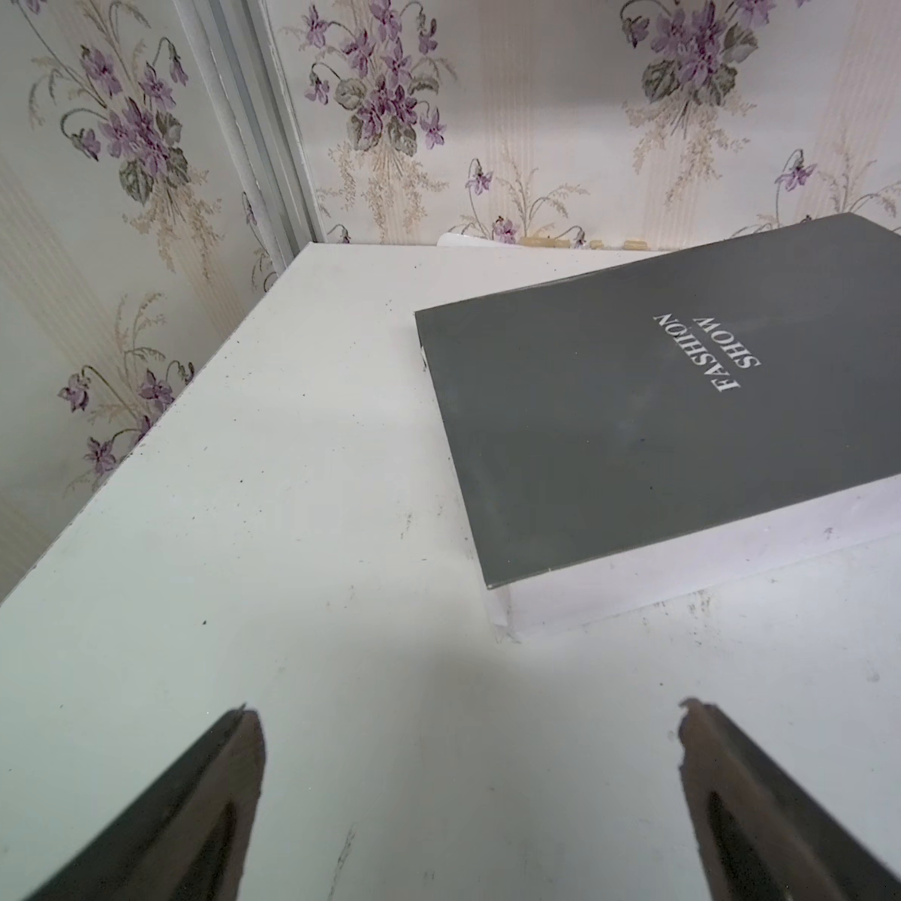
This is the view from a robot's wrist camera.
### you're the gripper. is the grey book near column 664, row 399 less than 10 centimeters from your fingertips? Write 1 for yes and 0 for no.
0

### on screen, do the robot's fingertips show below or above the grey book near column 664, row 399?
below

